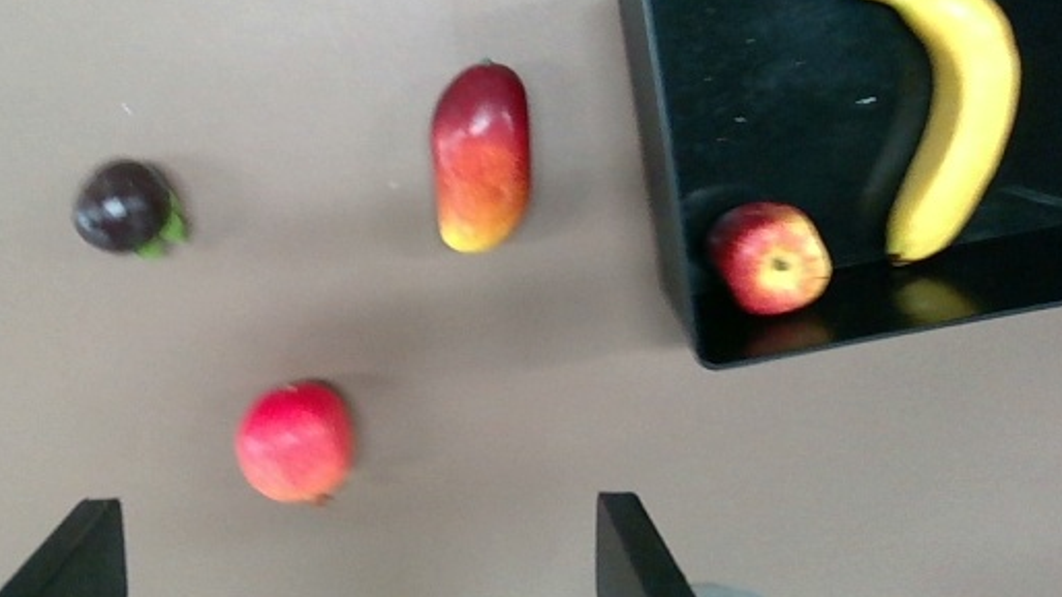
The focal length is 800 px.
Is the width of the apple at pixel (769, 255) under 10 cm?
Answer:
Yes
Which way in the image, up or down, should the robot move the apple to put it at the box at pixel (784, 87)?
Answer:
Up
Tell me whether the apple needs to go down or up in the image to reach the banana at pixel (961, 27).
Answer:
Up
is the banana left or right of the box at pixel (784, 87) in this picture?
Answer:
Right
